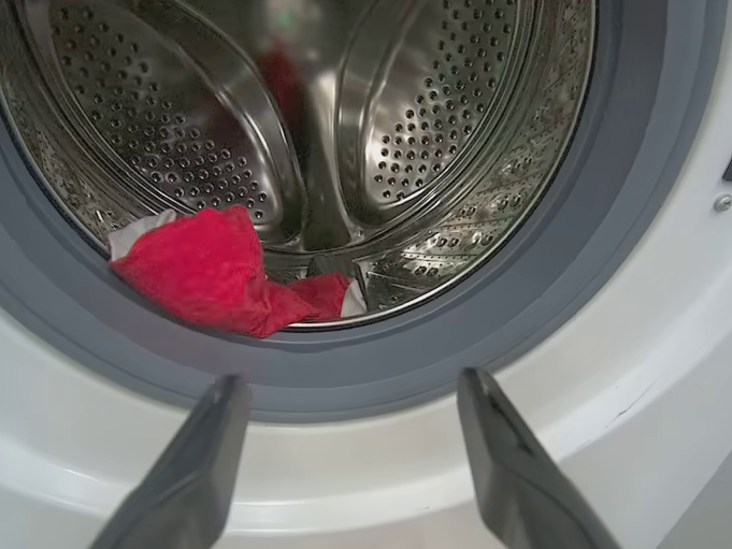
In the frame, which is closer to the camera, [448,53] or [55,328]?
[55,328]

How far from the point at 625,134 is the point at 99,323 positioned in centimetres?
25.1

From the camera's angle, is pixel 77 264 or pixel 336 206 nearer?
pixel 77 264

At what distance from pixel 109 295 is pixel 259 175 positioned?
0.950 feet

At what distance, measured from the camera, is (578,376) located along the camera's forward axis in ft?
0.987

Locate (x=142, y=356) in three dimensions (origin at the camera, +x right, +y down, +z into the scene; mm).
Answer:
(-106, 40, 246)

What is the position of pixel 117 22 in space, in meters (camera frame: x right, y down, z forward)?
(-0.204, -0.207, 0.430)

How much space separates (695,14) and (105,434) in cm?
32.5

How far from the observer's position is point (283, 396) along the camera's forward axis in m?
0.277

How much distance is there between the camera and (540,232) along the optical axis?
0.284 metres

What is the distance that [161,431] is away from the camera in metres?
0.271

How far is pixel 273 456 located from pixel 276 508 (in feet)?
0.135

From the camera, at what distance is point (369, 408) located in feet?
0.952

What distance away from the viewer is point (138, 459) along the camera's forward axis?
0.279 m

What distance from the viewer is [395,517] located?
0.320 meters

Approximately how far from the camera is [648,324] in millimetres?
286

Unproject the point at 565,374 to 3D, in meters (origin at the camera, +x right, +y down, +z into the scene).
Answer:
(0.116, 0.059, 0.299)

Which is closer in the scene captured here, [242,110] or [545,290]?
[545,290]

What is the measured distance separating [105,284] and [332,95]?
1.000 ft

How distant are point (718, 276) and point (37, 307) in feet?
1.083

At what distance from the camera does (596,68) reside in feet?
0.812
